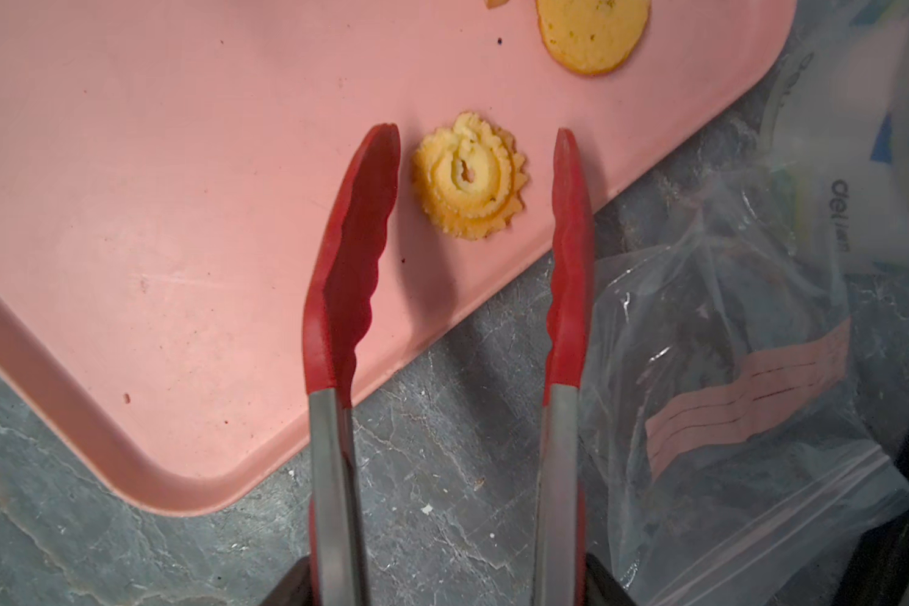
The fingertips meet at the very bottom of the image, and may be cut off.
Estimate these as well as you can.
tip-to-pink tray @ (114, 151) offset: 11.8 centimetres left / 8.3 centimetres up / 9.3 centimetres forward
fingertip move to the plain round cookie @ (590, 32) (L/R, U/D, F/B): 4.9 centimetres right / 11.9 centimetres up / 11.7 centimetres forward
